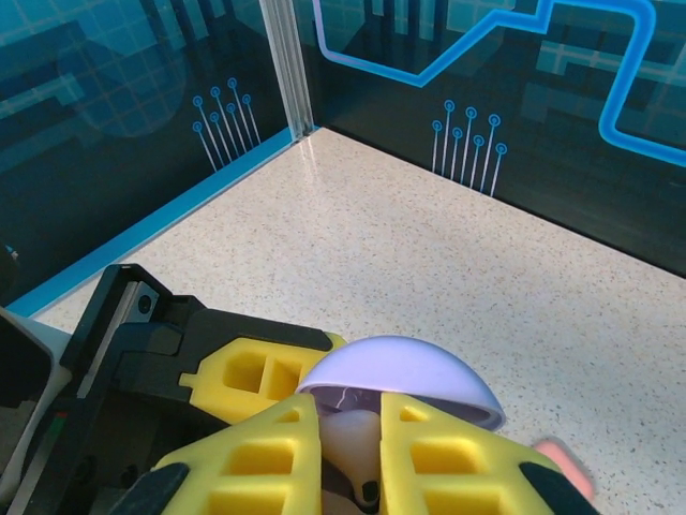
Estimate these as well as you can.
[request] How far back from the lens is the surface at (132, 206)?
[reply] roughly 0.71 metres
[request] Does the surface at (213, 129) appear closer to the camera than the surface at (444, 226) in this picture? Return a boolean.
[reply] false
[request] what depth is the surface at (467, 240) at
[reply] roughly 0.61 metres
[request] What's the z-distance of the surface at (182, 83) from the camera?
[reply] roughly 0.68 metres
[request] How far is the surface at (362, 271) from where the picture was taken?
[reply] roughly 0.59 metres
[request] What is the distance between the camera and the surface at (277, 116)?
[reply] roughly 0.85 metres
